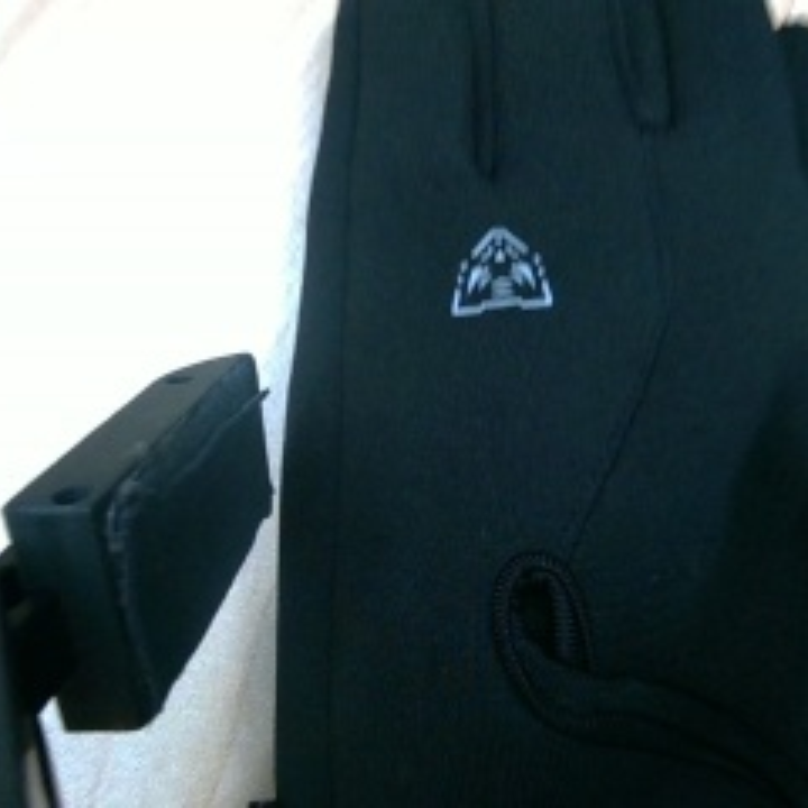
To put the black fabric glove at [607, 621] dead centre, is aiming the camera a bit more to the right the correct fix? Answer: yes
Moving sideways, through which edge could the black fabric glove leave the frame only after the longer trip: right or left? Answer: left
